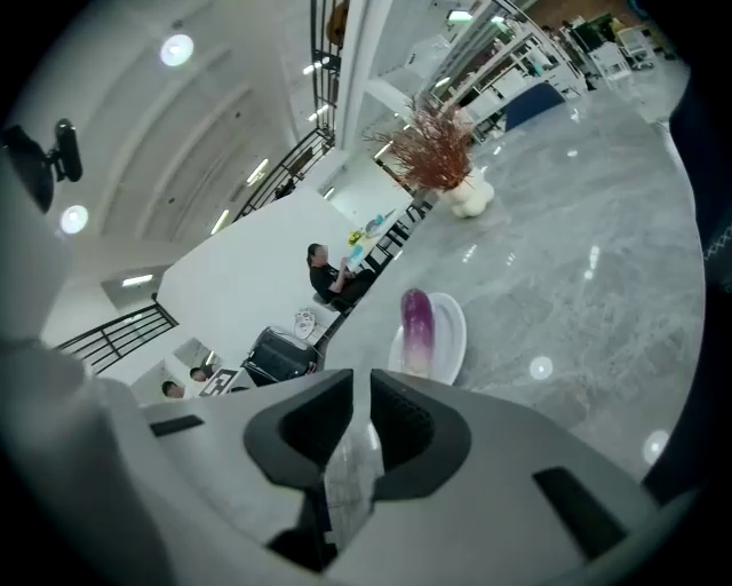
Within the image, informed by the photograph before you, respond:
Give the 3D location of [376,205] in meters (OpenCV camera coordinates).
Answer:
(0.416, -2.822, 5.403)

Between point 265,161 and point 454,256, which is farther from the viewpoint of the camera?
point 265,161

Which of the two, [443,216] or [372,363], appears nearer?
[372,363]

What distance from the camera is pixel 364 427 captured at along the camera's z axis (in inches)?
8.52

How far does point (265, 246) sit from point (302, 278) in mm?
902

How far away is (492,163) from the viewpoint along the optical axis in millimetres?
410

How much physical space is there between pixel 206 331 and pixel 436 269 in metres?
4.37

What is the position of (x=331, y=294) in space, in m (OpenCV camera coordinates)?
(-0.357, 0.049, 1.831)

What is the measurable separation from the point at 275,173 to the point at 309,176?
123.9 centimetres

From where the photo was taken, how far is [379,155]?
5.65 meters

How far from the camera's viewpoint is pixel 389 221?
127.6 cm

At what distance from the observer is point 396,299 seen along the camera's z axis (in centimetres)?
41.2

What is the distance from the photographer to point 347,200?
5.25m

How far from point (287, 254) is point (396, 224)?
2243mm

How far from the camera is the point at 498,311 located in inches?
6.79

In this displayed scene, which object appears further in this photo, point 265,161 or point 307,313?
point 265,161

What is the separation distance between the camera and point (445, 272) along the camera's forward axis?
0.31 m

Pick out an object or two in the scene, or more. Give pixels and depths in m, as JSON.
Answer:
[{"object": "eggplant", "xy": [415, 326], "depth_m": 0.222}]
